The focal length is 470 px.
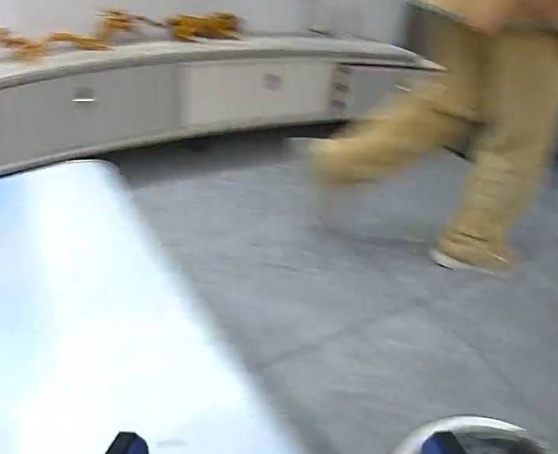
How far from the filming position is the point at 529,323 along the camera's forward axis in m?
1.051

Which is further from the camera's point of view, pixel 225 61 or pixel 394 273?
pixel 225 61

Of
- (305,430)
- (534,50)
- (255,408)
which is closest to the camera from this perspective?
(255,408)

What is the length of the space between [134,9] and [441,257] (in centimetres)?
127.2

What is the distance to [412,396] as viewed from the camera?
0.820 meters

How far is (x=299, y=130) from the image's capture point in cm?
198.1

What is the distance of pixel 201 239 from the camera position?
120.3cm

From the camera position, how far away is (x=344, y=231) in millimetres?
1312

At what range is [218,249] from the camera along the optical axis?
1.172 m

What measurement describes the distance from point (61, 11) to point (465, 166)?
1663 millimetres

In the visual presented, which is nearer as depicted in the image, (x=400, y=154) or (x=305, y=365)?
(x=305, y=365)

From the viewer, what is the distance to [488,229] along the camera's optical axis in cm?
114.9

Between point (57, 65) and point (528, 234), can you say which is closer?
point (57, 65)

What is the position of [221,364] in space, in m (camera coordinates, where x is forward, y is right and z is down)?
(0.265, -0.034, 0.079)

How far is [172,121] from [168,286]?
122.8 centimetres

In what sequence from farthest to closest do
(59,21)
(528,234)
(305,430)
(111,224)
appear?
1. (528,234)
2. (59,21)
3. (305,430)
4. (111,224)

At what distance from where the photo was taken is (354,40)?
189.4 centimetres

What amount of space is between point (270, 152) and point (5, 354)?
5.024ft

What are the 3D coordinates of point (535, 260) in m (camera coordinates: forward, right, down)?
(1.327, 0.801, 0.079)

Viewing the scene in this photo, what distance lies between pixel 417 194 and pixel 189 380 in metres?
1.457

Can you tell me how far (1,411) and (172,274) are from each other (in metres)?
0.156

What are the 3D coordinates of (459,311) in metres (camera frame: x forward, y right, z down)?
(1.062, 0.434, 0.190)

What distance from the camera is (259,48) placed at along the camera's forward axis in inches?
58.56
